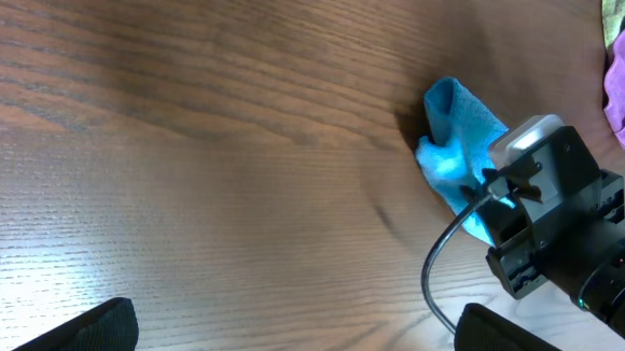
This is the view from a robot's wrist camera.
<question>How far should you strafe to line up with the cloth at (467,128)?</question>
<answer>right by 6.3 inches</answer>
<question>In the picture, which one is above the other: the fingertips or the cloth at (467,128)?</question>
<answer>the cloth at (467,128)</answer>
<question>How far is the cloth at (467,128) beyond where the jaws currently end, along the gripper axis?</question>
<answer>9.6 inches</answer>
